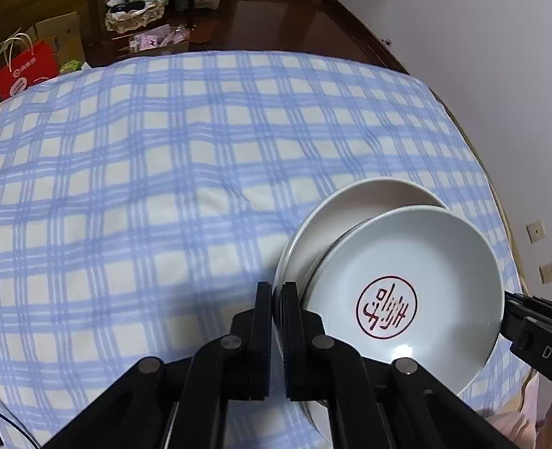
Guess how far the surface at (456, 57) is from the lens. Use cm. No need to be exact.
88 centimetres
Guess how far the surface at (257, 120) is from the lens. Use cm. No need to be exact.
31 centimetres
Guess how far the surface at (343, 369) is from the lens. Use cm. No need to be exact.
6 centimetres
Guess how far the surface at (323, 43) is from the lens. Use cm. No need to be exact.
129 centimetres
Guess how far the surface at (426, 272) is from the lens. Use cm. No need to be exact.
14 centimetres
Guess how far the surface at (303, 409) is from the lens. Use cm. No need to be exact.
21 centimetres
